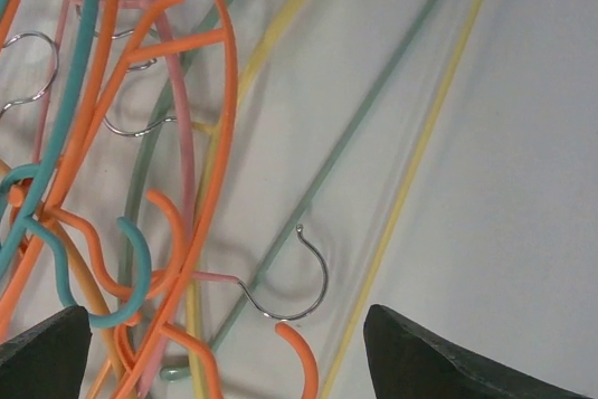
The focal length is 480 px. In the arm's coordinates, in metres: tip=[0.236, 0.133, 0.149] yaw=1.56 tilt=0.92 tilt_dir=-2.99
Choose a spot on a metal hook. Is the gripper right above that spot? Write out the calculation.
Metal hook: pixel (324, 285)
Going straight down, the gripper lands at: (275, 288)
Offset right in the picture ~ 0.030 m
Offset up in the picture ~ 0.002 m
Picture right, in the arm's axes = (cos(yaw), sin(yaw)) = (cos(1.56), sin(1.56)) = (0.011, 1.000)
Picture up, in the arm's axes = (-sin(yaw), cos(yaw)) = (-1.000, 0.011)
Move = offset right * picture right + offset up * picture up = 0.030 * (0.011, 1.000) + 0.002 * (-1.000, 0.011) = (-0.002, 0.030) m
Target = tip + move = (0.236, 0.133) + (-0.002, 0.030) = (0.234, 0.163) m
Length of the move = sqrt((-0.002)**2 + 0.030**2) = 0.030 m
Lined up (within 0.02 m)? 0.030 >= 0.02, so no
